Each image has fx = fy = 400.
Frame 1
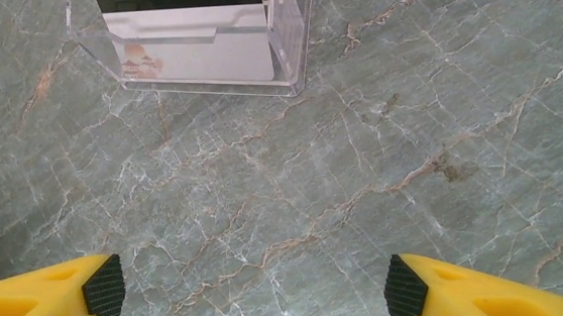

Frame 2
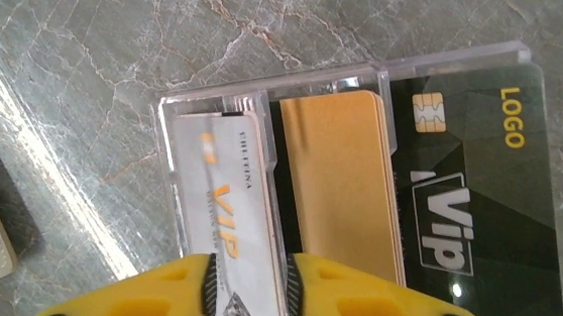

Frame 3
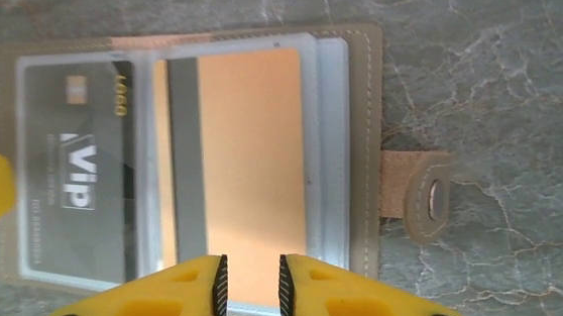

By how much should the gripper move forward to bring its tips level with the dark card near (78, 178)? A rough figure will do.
approx. 0.06 meters
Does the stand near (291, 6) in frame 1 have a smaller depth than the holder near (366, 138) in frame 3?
no
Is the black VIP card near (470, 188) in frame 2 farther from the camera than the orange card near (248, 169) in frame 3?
no
